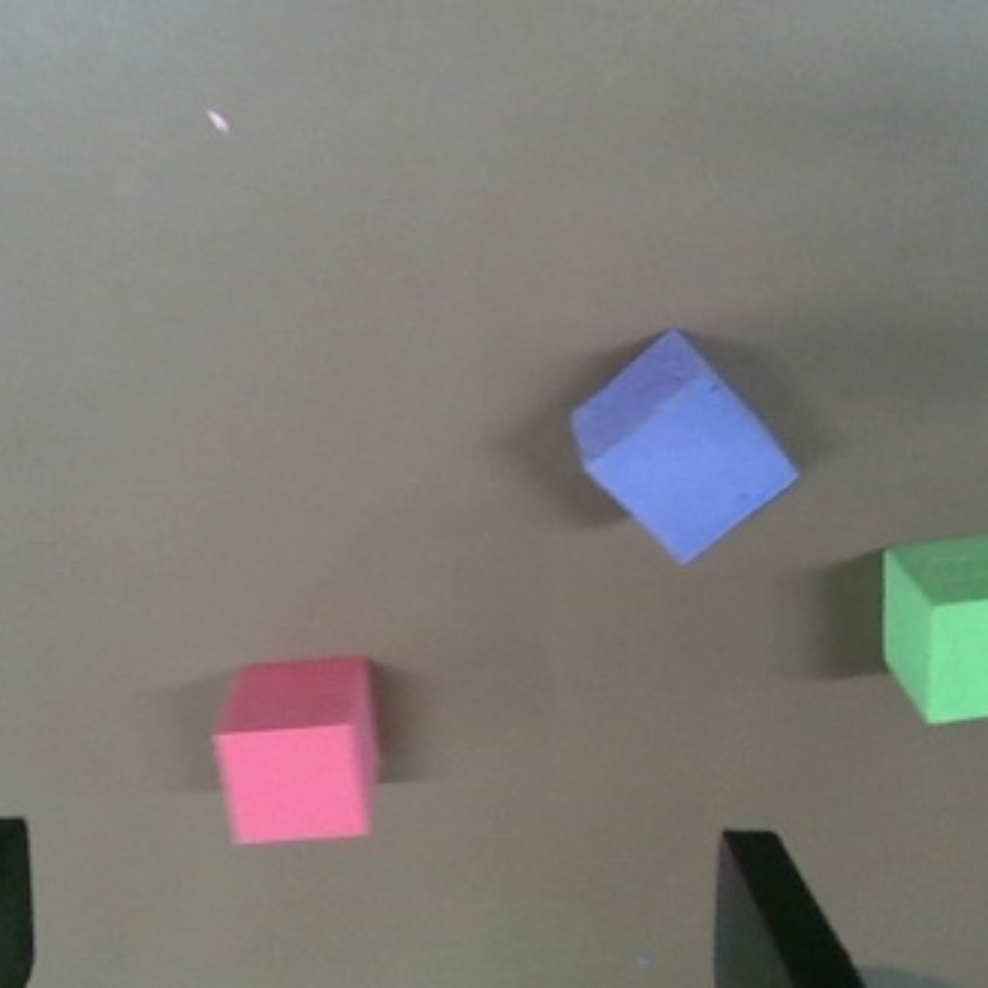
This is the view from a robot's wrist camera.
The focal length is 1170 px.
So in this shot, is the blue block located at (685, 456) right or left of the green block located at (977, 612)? Left
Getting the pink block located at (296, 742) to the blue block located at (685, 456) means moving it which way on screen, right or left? Right
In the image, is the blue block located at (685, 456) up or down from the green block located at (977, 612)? Up
